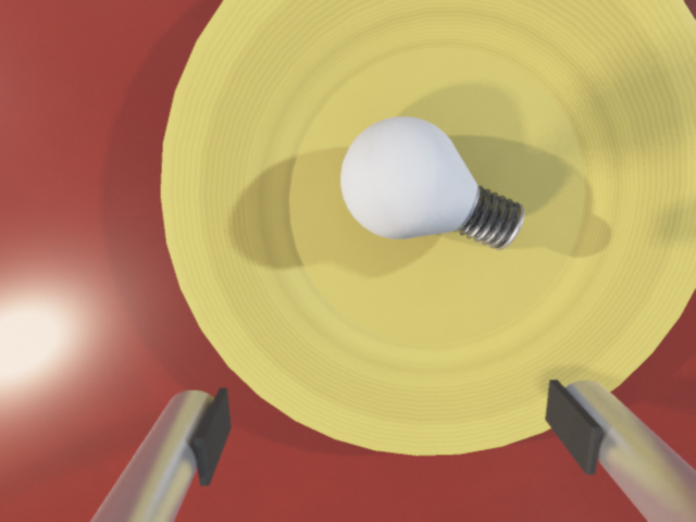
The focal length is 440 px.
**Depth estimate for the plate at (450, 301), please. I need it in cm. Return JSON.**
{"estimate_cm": 16.6}

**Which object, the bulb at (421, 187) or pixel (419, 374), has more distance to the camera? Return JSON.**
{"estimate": "pixel (419, 374)"}

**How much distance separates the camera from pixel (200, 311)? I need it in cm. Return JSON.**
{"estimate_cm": 15.3}

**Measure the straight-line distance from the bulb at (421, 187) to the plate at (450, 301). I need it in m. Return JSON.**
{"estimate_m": 0.062}

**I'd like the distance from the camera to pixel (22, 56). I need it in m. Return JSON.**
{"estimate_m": 0.147}

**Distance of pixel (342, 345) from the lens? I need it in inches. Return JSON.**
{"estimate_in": 6.5}

